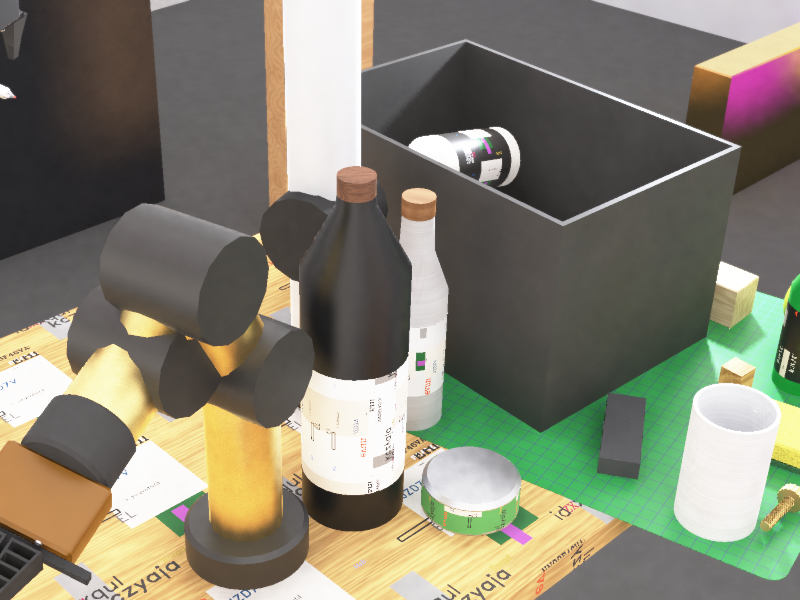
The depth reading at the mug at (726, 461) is 1.024 m.
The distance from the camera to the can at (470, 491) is 1.060 m.
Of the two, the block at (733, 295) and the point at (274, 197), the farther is the point at (274, 197).
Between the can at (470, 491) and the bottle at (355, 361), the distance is 0.170 m.
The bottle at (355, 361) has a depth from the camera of 0.975 m.
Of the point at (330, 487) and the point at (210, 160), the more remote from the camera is the point at (210, 160).
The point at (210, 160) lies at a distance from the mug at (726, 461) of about 3.023 m.
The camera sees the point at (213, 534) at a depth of 1.006 m.
